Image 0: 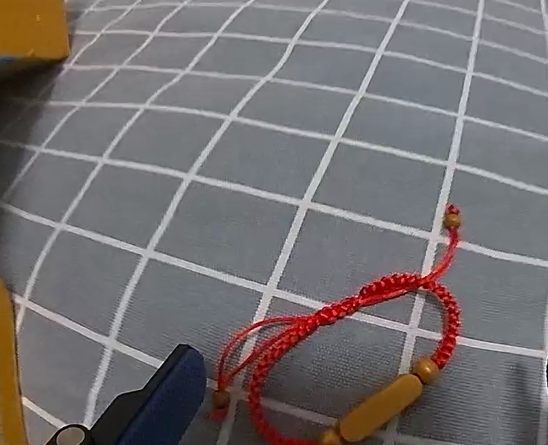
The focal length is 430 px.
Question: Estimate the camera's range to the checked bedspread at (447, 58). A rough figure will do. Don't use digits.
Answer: Twenty-one centimetres

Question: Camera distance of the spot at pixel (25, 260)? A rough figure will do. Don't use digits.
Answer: Seventeen centimetres

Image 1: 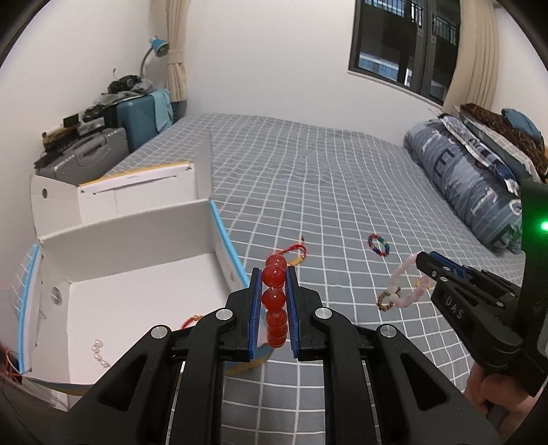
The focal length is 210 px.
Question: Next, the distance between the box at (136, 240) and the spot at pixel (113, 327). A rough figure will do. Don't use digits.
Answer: Fifteen centimetres

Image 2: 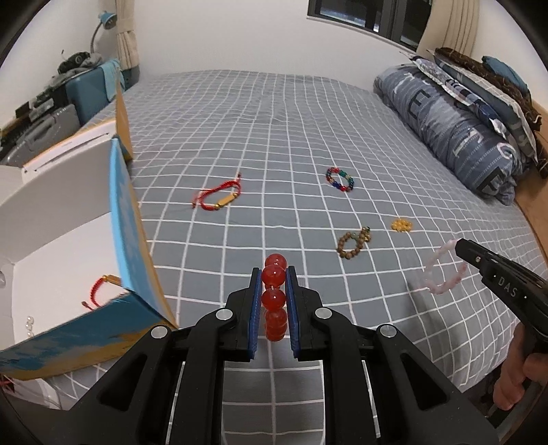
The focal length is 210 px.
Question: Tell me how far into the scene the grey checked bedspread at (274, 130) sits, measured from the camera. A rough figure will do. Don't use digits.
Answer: Fifty-four centimetres

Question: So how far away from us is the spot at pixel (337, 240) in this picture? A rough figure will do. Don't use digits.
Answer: Twenty-eight centimetres

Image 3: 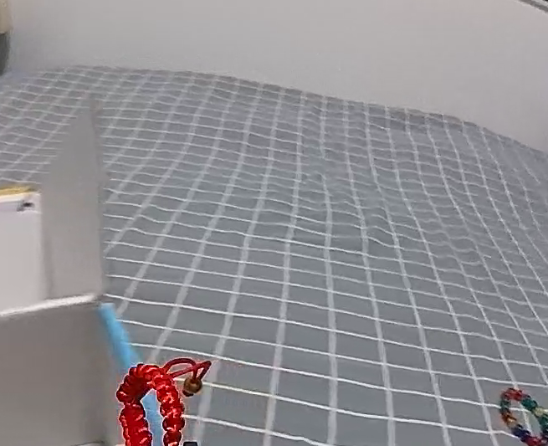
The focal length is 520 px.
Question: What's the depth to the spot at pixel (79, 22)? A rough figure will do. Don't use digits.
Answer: One hundred fourteen centimetres

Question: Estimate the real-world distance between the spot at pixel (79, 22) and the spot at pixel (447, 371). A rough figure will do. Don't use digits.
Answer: One hundred twelve centimetres

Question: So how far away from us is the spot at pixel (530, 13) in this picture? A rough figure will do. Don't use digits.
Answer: One hundred nine centimetres

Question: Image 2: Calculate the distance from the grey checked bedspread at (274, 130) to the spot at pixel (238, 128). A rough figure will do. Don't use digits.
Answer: Ten centimetres

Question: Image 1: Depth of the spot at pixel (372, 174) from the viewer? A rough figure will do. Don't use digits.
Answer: Eighty-three centimetres

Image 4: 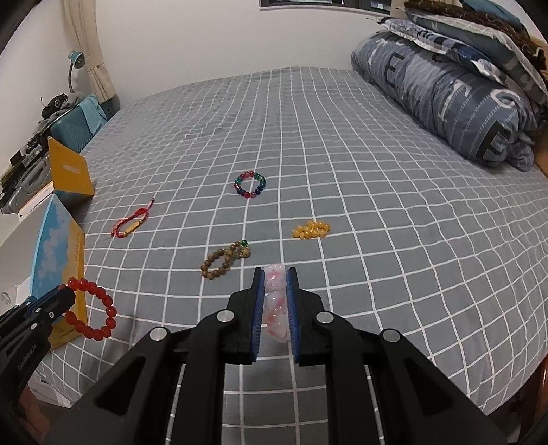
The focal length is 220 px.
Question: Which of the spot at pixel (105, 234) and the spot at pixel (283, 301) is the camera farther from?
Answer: The spot at pixel (105, 234)

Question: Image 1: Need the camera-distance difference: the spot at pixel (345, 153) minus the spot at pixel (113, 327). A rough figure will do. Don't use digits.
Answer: Seventy-one centimetres

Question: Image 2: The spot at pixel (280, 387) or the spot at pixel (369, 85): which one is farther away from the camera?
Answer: The spot at pixel (369, 85)

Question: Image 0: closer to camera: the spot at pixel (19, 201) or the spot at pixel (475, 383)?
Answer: The spot at pixel (475, 383)

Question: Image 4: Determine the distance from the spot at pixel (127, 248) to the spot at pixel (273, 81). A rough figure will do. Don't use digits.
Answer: Ninety-two centimetres

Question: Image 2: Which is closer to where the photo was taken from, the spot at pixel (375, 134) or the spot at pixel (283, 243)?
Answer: The spot at pixel (283, 243)

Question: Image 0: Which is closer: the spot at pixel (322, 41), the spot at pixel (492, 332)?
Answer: The spot at pixel (492, 332)

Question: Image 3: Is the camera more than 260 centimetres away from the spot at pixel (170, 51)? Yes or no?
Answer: No

